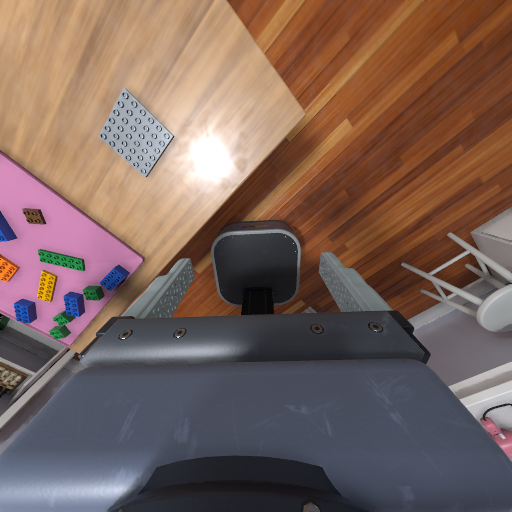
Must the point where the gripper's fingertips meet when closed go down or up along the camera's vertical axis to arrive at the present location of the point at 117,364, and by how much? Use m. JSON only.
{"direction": "down", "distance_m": 0.027}

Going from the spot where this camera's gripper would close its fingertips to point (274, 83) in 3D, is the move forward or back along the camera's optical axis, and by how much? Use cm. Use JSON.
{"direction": "forward", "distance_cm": 13.9}

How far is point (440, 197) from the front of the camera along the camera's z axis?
3.565 feet

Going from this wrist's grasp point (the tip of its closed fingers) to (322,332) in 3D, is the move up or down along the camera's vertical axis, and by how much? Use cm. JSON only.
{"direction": "down", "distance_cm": 1.9}

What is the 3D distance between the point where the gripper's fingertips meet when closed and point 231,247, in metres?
0.817

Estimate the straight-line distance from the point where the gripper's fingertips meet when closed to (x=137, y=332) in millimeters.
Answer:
105

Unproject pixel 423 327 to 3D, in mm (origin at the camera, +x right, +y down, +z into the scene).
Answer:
(1248, 533, 1388)

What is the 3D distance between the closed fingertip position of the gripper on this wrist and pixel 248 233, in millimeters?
783

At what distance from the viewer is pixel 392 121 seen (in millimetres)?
935

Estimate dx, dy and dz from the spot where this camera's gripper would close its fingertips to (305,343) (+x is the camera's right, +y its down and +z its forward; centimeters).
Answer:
(1.7, 2.1, -10.1)

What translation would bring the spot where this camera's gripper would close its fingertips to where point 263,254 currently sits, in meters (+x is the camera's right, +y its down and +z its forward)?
(0.040, -0.016, 0.820)

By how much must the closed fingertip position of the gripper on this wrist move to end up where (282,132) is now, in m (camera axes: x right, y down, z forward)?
(0.048, -0.228, 0.168)

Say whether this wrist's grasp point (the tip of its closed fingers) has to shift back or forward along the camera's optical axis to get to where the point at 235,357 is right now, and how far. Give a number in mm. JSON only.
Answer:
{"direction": "back", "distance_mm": 105}

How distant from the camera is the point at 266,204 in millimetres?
1119

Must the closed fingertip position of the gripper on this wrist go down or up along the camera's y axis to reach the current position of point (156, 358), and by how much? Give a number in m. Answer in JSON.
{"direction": "down", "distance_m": 0.025}

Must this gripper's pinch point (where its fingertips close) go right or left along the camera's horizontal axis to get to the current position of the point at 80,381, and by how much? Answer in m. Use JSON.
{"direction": "left", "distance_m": 0.050}

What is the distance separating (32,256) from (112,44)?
0.475 metres

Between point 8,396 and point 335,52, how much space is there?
117.03 inches

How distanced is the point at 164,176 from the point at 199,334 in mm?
384

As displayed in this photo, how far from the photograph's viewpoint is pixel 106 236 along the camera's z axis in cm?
41.7
